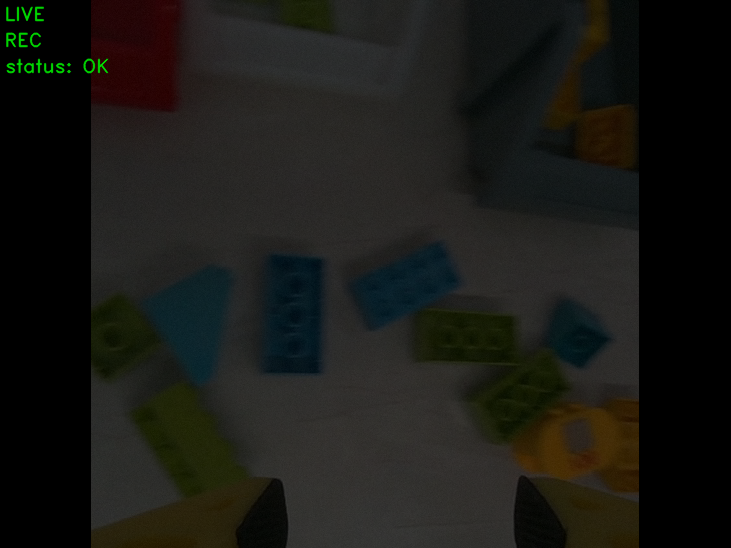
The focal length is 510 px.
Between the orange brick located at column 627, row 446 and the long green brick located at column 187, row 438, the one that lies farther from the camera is the orange brick.
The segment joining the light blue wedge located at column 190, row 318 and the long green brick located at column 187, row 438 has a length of six centimetres.
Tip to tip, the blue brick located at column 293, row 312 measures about six centimetres.
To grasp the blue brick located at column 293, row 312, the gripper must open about three centimetres.
